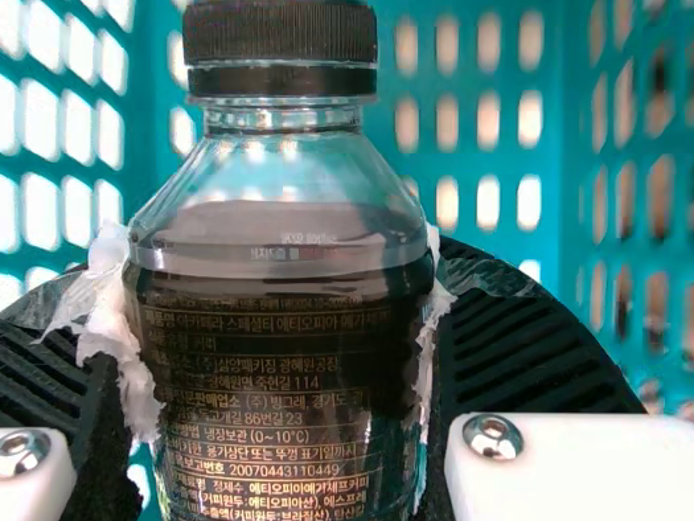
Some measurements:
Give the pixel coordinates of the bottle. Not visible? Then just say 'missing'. column 284, row 339
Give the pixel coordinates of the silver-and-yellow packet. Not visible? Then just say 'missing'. missing
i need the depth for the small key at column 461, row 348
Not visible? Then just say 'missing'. missing
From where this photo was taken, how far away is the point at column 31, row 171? 18.0 cm
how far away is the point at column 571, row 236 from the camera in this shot 22.9 cm
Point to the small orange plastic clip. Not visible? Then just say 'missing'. missing
